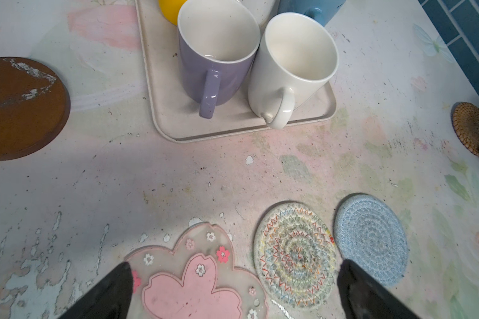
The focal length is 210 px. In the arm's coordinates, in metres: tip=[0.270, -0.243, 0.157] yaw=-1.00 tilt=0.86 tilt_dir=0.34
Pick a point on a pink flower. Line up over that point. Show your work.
Pink flower: at (222, 252)
Where the gripper would land: (195, 249)
Error right in the image ≈ 0.028 m
Error up in the image ≈ -0.003 m
Image right, in the arm's axes = (cos(yaw), sin(yaw)) = (cos(-1.00), sin(-1.00)) = (0.540, -0.841)
Image up, in the arm's axes = (-sin(yaw), cos(yaw)) = (0.841, 0.540)
Move = error right * image right + error up * image up = 0.028 * (0.540, -0.841) + (-0.003) * (0.841, 0.540) = (0.013, -0.025) m
Goal = tip + move = (0.270, -0.243) + (0.013, -0.025) = (0.283, -0.268) m
Length of the move = sqrt(0.013^2 + (-0.025)^2) = 0.028 m
Already lined up (within 0.02 m)? 0.028 >= 0.02, so no
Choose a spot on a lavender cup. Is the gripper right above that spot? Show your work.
Lavender cup: at (218, 29)
Where the gripper would land: (195, 249)
Error right in the image ≈ 0.005 m
Error up in the image ≈ 0.230 m
Image right, in the arm's axes = (cos(yaw), sin(yaw)) = (cos(-1.00), sin(-1.00)) = (0.540, -0.841)
Image up, in the arm's axes = (-sin(yaw), cos(yaw)) = (0.841, 0.540)
Move = error right * image right + error up * image up = 0.005 * (0.540, -0.841) + 0.230 * (0.841, 0.540) = (0.196, 0.120) m
Goal = tip + move = (0.270, -0.243) + (0.196, 0.120) = (0.466, -0.123) m
Length of the move = sqrt(0.196^2 + 0.120^2) = 0.230 m
Lined up (within 0.02 m)? 0.230 >= 0.02, so no
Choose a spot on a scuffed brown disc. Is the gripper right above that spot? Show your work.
Scuffed brown disc: at (4, 99)
Where the gripper would land: (195, 249)
Error right in the image ≈ -0.207 m
Error up in the image ≈ 0.138 m
Image right, in the arm's axes = (cos(yaw), sin(yaw)) = (cos(-1.00), sin(-1.00)) = (0.540, -0.841)
Image up, in the arm's axes = (-sin(yaw), cos(yaw)) = (0.841, 0.540)
Move = error right * image right + error up * image up = -0.207 * (0.540, -0.841) + 0.138 * (0.841, 0.540) = (0.004, 0.249) m
Goal = tip + move = (0.270, -0.243) + (0.004, 0.249) = (0.274, 0.006) m
Length of the move = sqrt(0.004^2 + 0.249^2) = 0.249 m
Lined up (within 0.02 m)? 0.249 >= 0.02, so no
